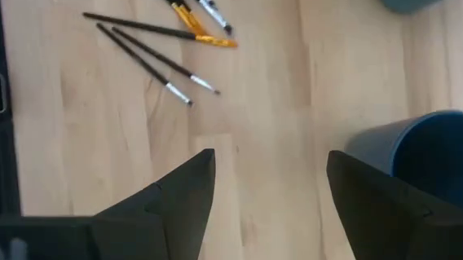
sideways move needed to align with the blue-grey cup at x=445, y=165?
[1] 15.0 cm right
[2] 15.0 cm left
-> [1] 15.0 cm right
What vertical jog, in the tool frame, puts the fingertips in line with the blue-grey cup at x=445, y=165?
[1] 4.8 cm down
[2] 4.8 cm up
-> [1] 4.8 cm down
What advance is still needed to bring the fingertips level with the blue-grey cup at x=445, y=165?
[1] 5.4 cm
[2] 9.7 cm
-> [2] 9.7 cm
